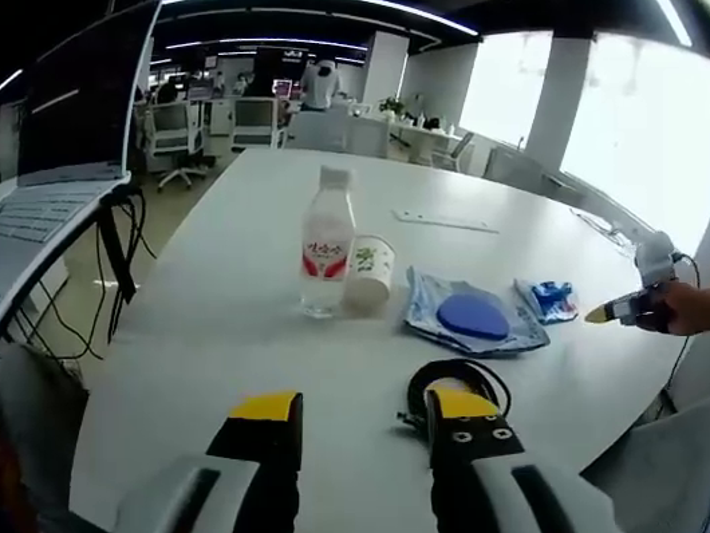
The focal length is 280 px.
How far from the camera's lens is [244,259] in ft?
1.327

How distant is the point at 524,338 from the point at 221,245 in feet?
1.558

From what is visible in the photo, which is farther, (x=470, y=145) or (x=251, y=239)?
(x=470, y=145)

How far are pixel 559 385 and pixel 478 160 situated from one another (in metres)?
4.063

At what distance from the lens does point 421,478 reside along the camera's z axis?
185mm

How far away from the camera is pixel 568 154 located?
2250mm

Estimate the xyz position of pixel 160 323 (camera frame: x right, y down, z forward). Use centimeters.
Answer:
(-23.0, 6.6, 27.1)

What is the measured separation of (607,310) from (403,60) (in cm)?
649.7

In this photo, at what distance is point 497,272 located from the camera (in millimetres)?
496

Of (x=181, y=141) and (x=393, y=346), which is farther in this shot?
(x=181, y=141)

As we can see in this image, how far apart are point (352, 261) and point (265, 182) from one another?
458 millimetres

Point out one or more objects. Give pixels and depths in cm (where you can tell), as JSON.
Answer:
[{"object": "blue wipes pack", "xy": [472, 312], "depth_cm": 36.5}, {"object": "clear water bottle", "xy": [327, 243]}, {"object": "paper cup", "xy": [371, 272], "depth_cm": 33.4}, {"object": "coiled black cable", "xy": [462, 378]}]

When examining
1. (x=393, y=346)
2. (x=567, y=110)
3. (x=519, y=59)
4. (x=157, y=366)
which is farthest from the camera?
(x=519, y=59)

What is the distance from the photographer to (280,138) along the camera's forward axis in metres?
2.483

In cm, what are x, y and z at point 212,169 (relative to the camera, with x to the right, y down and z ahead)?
(-173.2, -117.2, 297.2)

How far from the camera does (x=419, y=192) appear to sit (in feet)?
2.671

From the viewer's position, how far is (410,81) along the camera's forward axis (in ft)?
18.783

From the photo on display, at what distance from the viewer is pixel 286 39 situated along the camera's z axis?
176.43 inches
